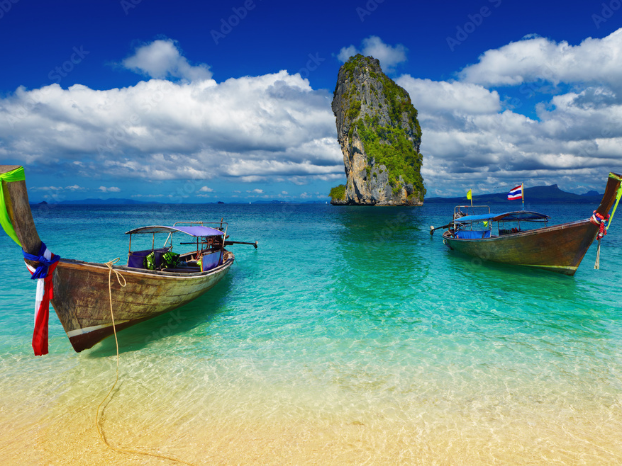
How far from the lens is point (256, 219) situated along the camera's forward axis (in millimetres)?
66446

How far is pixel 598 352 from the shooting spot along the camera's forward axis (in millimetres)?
6965

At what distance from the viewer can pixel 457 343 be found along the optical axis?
25.1 ft

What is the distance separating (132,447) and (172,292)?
446 cm

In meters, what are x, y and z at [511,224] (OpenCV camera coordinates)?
(27.83, -1.17, 42.13)

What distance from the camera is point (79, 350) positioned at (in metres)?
6.99

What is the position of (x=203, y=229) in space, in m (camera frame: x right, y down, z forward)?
(-4.01, -0.10, 11.96)

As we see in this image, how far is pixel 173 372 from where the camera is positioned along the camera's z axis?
6.70m

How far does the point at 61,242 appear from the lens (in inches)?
1114

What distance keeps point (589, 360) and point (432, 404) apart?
13.7 feet

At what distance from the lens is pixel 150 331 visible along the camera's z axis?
8721 mm

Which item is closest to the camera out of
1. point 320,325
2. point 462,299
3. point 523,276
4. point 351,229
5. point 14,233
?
point 14,233

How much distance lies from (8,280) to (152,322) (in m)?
9.75

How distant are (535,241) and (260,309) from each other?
41.4 feet

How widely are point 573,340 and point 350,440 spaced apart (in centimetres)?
674

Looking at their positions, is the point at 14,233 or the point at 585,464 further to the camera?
the point at 14,233

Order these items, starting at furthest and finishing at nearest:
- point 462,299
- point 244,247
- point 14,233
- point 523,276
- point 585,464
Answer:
1. point 244,247
2. point 523,276
3. point 462,299
4. point 14,233
5. point 585,464

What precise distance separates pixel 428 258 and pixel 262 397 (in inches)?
628

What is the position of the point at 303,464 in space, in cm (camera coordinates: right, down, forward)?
(-9, 314, 422)

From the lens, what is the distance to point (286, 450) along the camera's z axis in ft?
14.6

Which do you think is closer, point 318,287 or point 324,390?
point 324,390

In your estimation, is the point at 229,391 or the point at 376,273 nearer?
the point at 229,391

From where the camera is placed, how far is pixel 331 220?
5355 cm
